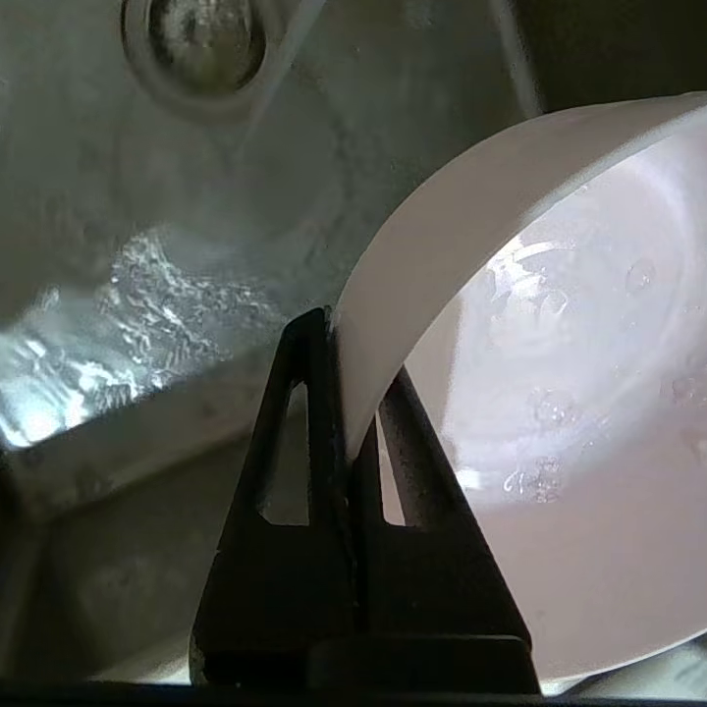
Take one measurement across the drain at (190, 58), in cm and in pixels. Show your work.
Actual span: about 9.9 cm
Endpoints: (128, 58), (266, 58)
Span in the image = 266 - 128 = 138 px
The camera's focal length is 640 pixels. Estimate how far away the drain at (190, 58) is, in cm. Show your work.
Depth = focal length * actual span / span in the image = 640 * 9.9 / 138 = 45.9 cm
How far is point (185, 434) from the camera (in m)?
0.449
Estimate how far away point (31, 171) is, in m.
0.425
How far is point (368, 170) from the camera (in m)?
0.487
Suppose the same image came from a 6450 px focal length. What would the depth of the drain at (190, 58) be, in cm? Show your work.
Depth = focal length * actual span / span in the image = 6450 * 9.9 / 138 = 462.7 cm
